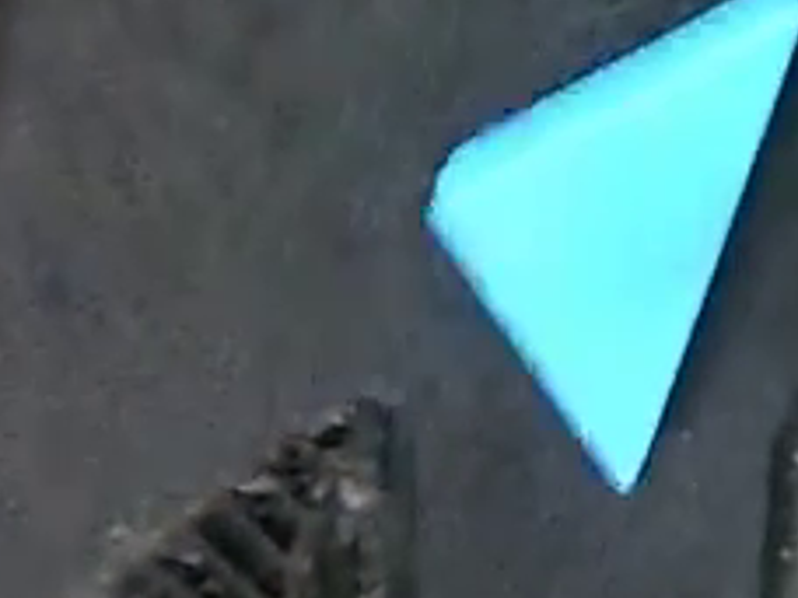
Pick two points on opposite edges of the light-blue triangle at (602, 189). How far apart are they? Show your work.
Real size ≈ 2.4 cm
Edges: (467, 140), (730, 237)
Size in pixels = √((730 − 467)² + (237 − 140)²) = 280 px
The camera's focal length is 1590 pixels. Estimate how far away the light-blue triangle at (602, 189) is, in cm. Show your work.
Distance = focal length × real size / size in pixels = 1590 × 2.4 / 280 = 13.6 cm
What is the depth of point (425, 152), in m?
0.14
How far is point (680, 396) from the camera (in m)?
0.16
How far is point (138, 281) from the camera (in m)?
0.15
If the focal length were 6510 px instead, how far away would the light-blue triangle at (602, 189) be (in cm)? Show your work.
Distance = focal length × real size / size in pixels = 6510 × 2.4 / 280 = 55.8 cm
